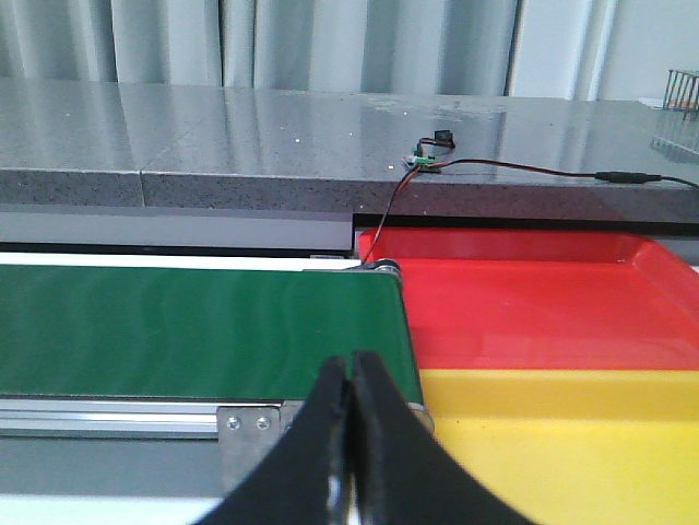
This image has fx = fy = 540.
**Question:** Determine which is closer to the fingertips between the red tray at (x=498, y=298) and the yellow tray at (x=573, y=445). Answer in a sentence.
**Answer:** Between the red tray at (x=498, y=298) and the yellow tray at (x=573, y=445), my fingertips are closest to the yellow tray.

